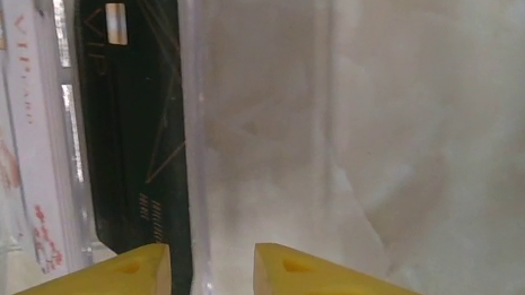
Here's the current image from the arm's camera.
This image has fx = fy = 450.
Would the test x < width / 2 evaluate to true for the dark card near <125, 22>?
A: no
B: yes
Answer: B
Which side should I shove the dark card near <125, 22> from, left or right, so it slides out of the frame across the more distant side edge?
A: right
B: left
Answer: B
